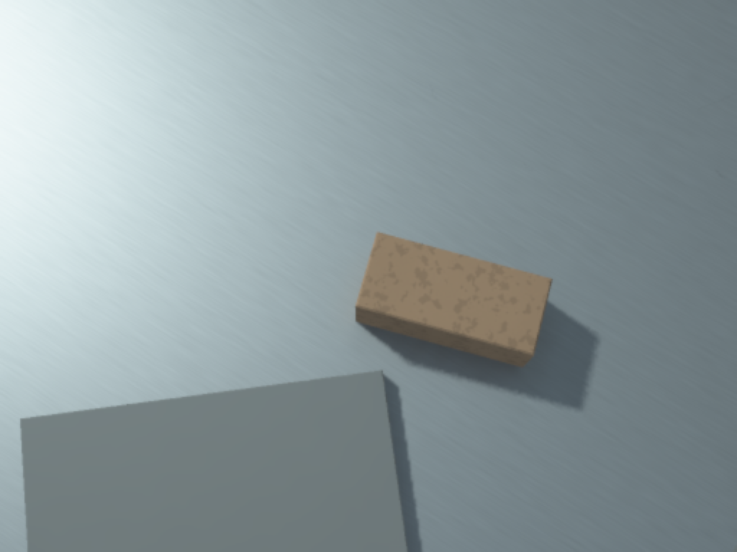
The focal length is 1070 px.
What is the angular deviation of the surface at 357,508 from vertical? About 90 deg
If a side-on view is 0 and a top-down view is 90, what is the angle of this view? About 76 deg
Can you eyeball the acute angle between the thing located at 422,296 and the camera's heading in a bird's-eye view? About 75 deg
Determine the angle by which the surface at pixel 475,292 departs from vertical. About 90 deg
